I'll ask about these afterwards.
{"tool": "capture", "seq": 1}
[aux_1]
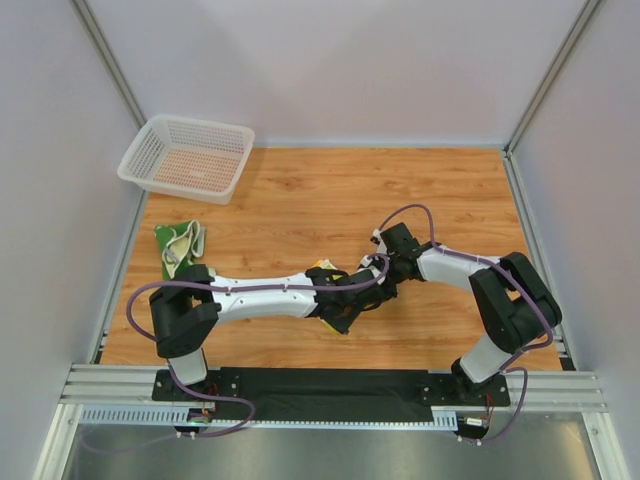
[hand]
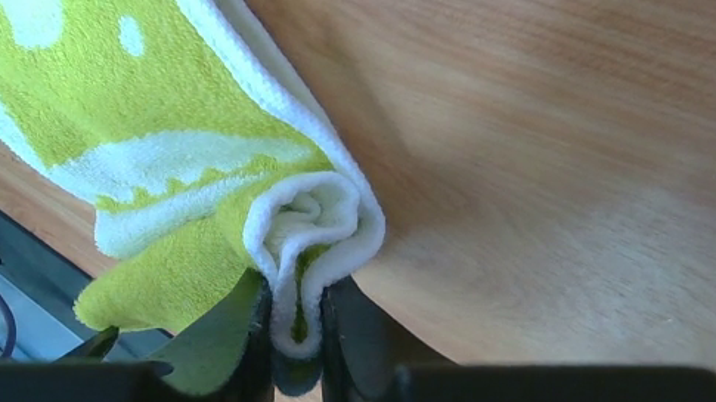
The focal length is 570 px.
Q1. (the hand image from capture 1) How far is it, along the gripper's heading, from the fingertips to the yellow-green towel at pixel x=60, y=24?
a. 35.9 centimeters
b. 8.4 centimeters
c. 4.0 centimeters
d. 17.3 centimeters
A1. c.

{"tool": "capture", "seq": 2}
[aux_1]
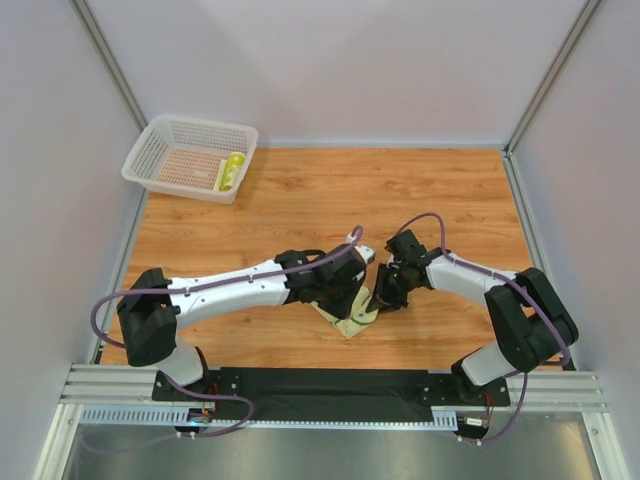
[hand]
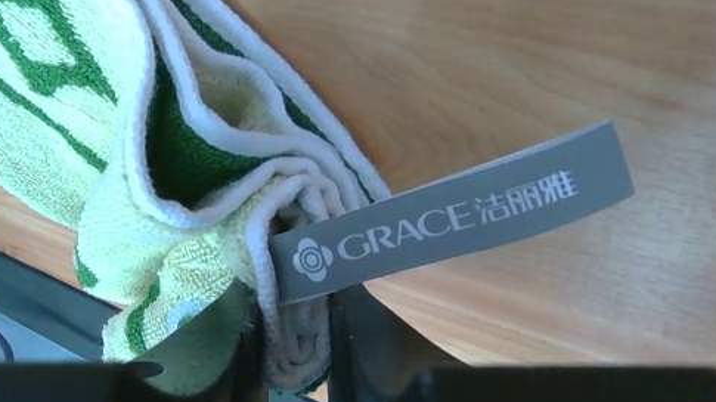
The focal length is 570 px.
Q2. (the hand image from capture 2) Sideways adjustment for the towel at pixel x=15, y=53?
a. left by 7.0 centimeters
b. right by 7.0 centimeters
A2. a.

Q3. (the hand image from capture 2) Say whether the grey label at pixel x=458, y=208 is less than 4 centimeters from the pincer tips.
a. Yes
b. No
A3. b.

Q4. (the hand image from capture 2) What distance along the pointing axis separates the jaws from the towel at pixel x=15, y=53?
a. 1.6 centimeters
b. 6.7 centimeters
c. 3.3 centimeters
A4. c.

